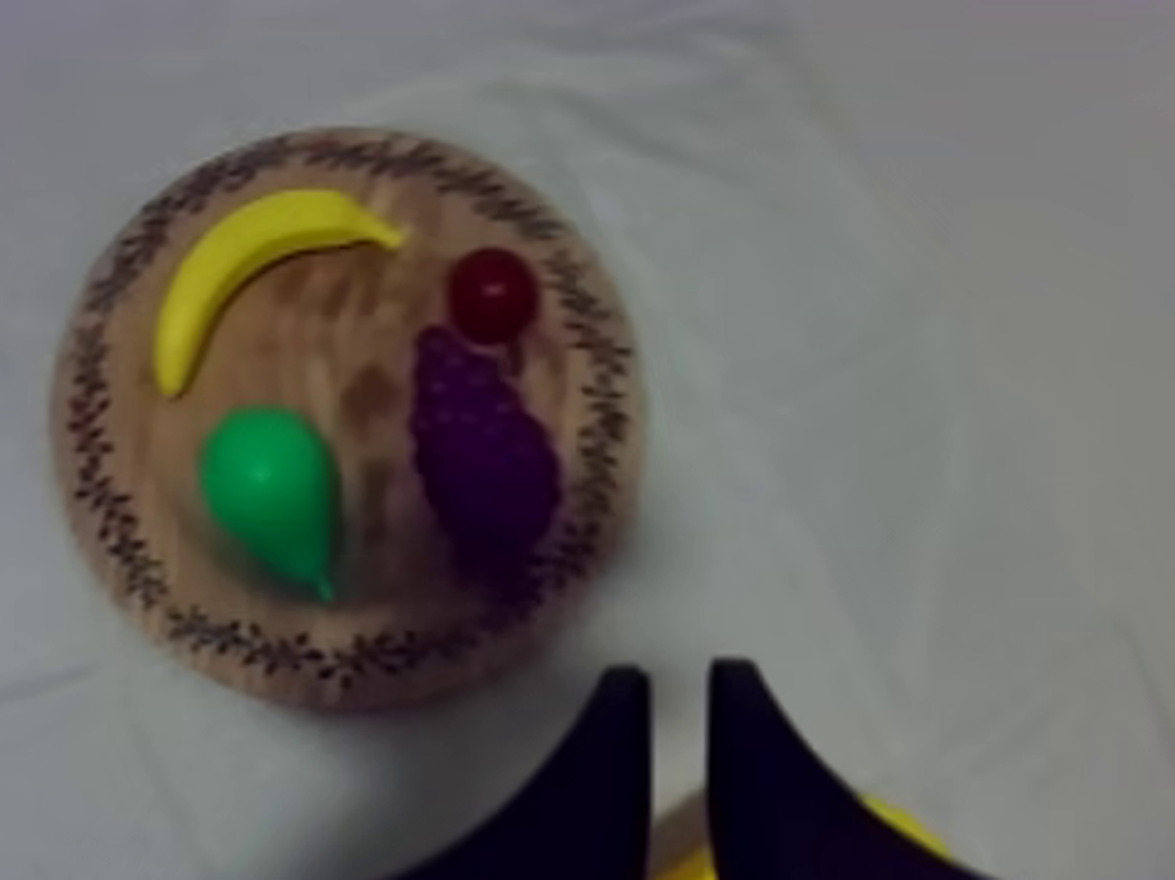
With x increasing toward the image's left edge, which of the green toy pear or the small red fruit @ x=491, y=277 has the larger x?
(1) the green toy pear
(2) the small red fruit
1

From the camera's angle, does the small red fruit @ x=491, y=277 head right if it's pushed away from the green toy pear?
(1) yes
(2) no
1

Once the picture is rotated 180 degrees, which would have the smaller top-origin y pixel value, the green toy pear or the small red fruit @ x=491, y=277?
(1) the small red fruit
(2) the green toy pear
2

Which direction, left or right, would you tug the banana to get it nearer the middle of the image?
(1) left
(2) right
2

